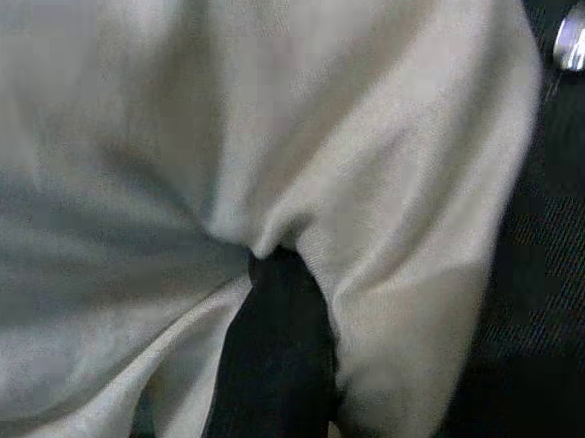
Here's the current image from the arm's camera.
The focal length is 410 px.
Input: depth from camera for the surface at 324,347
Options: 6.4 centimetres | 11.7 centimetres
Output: 6.4 centimetres
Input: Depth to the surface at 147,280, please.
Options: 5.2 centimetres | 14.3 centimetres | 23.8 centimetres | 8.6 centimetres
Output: 8.6 centimetres
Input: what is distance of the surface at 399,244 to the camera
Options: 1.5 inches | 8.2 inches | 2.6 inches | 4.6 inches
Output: 2.6 inches
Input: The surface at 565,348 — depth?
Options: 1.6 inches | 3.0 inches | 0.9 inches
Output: 3.0 inches
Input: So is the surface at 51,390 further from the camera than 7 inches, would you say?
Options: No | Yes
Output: No
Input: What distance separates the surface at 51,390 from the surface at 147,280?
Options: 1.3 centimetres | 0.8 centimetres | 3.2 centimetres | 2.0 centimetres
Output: 3.2 centimetres
